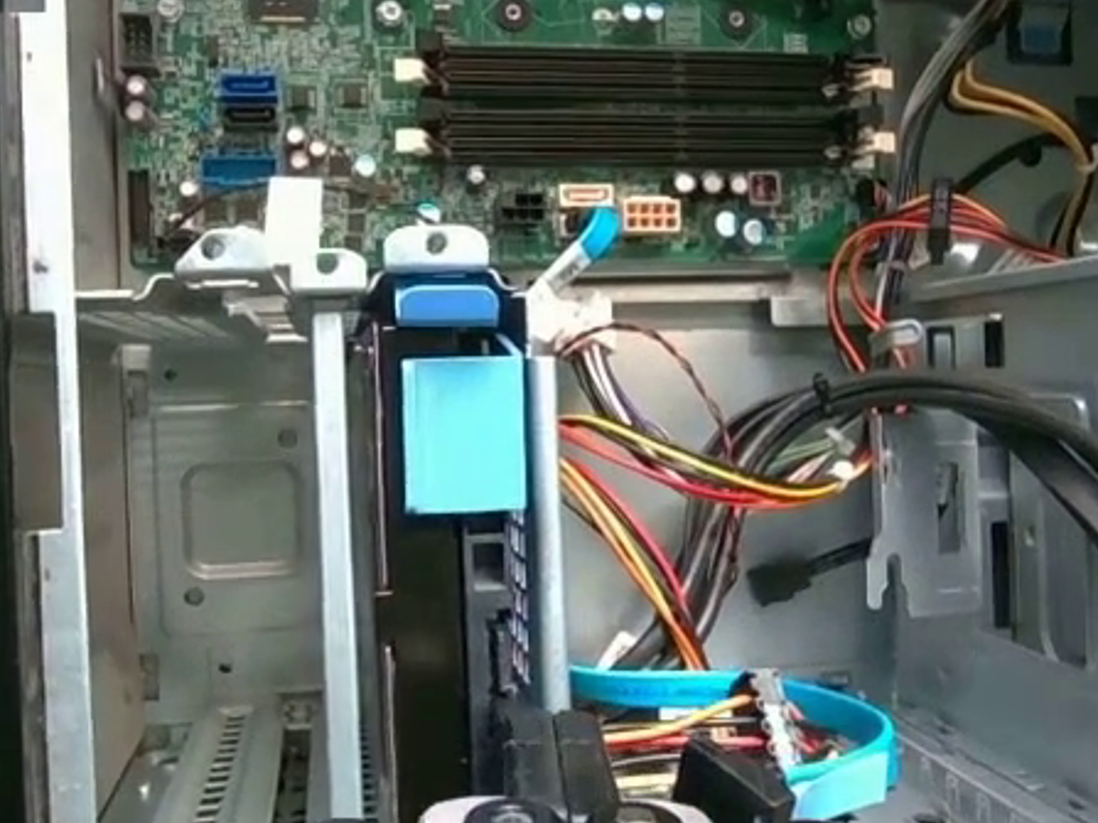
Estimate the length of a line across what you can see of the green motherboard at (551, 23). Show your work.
Real size ≈ 23.8 cm
Endpoints: (121, 23), (873, 23)
Apparent size = 873 - 121 = 752 px
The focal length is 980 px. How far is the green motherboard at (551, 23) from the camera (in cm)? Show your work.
Depth = focal length · real size / apparent size = 980 · 23.8 / 752 = 31.0 cm
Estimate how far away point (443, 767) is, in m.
0.16
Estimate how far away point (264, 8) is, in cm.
29.1
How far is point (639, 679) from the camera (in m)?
0.21
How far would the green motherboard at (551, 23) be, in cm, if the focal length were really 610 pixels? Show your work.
Depth = focal length · real size / apparent size = 610 · 23.8 / 752 = 19.3 cm
